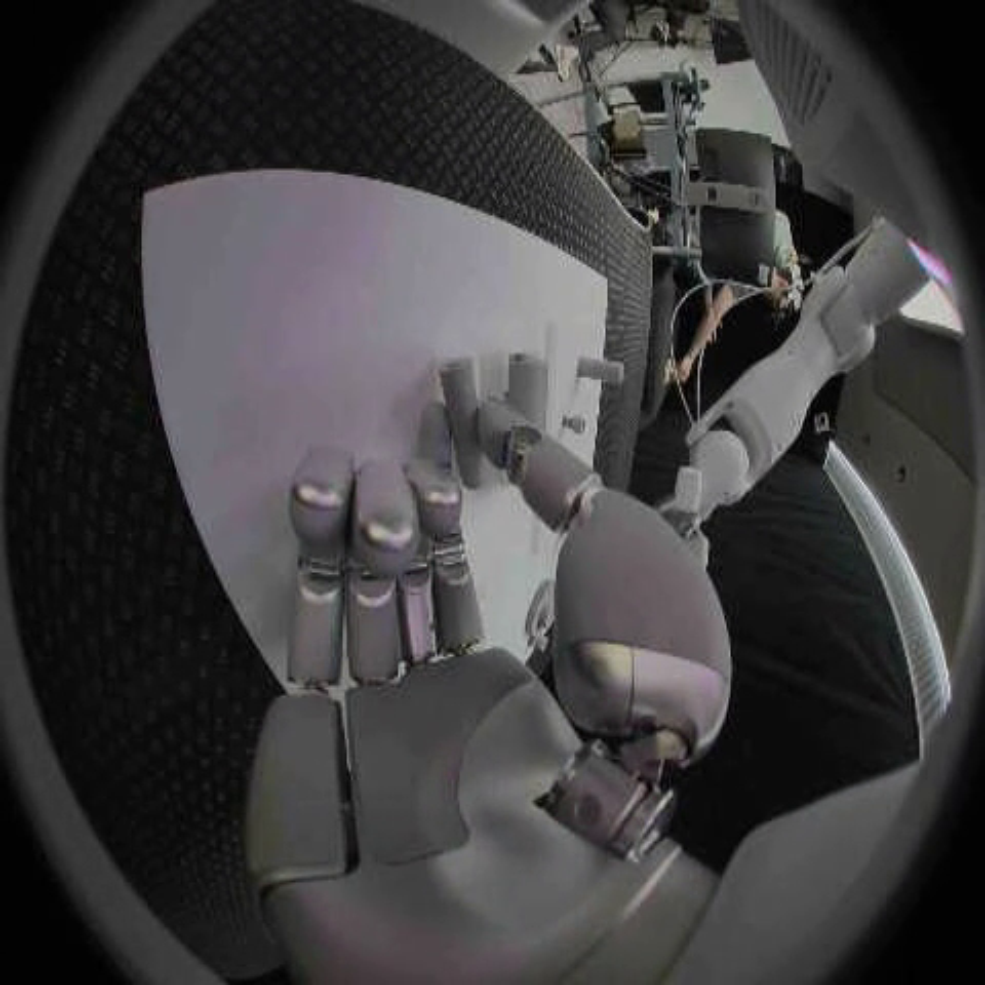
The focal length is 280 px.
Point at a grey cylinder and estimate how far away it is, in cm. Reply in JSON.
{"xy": [528, 374], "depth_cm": 14.6}
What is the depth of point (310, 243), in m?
0.074
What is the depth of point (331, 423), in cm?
10.0
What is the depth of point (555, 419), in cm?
23.8
